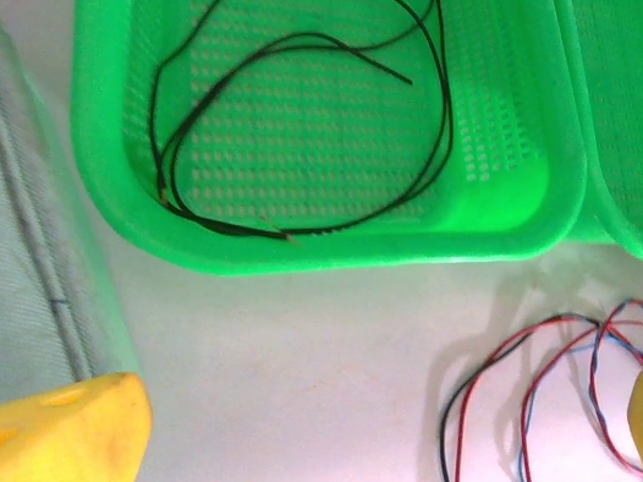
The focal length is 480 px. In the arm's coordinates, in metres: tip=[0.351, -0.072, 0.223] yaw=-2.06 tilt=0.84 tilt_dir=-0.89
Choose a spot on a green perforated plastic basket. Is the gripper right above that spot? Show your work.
Green perforated plastic basket: pixel (313, 138)
Where the gripper would land: (245, 381)
Gap right in the picture ≈ 0.032 m
Gap up in the picture ≈ 0.157 m
Picture right, in the arm's axes = (cos(yaw), sin(yaw)) = (cos(-2.06), sin(-2.06)) = (-0.470, -0.883)
Picture up, in the arm's axes = (-sin(yaw), cos(yaw)) = (0.883, -0.470)
Move = gap right × picture right + gap up × picture up = 0.032 × (-0.470, -0.883) + 0.157 × (0.883, -0.470) = (0.124, -0.102) m
Goal = tip + move = (0.351, -0.072) + (0.124, -0.102) = (0.475, -0.174) m
Distance to move = √(0.124² + (-0.102)²) = 0.161 m
Lined up (within 0.02 m)? 0.161 ≥ 0.02, so no
